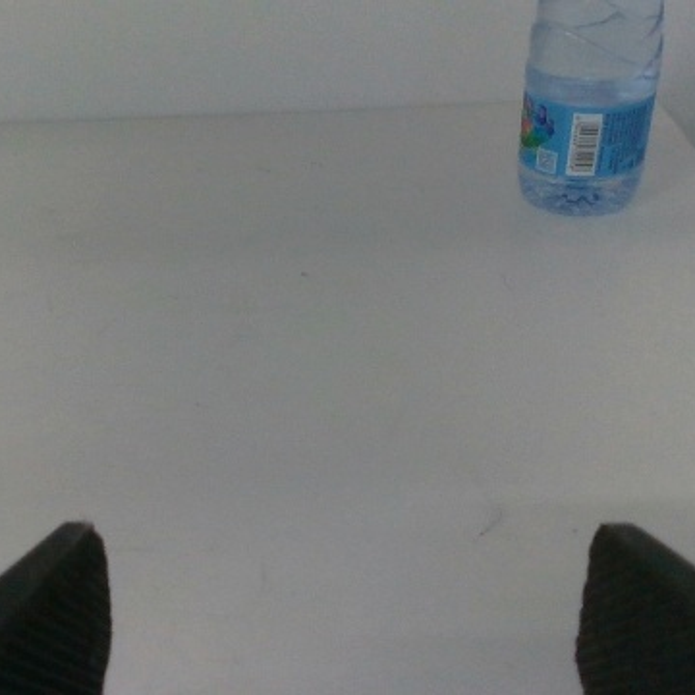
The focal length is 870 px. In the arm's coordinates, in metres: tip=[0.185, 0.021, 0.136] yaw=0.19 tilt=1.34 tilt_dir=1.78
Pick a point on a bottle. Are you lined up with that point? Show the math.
Bottle: at (595, 47)
Spot straight below the gripper: below the picture
Gap right in the picture ≈ 0.132 m
Gap up in the picture ≈ 0.353 m
Picture right, in the arm's axes = (cos(yaw), sin(yaw)) = (cos(0.19), sin(0.19)) = (0.982, 0.189)
Picture up, in the arm's axes = (-sin(yaw), cos(yaw)) = (-0.189, 0.982)
Move = gap right · picture right + gap up · picture up = 0.132 · (0.982, 0.189) + 0.353 · (-0.189, 0.982) = (0.063, 0.372) m
Target = tip + move = (0.185, 0.021) + (0.063, 0.372) = (0.248, 0.393) m
Distance to move = √(0.063² + 0.372²) = 0.377 m
Lined up (within 0.02 m)? 0.377 ≥ 0.02, so no
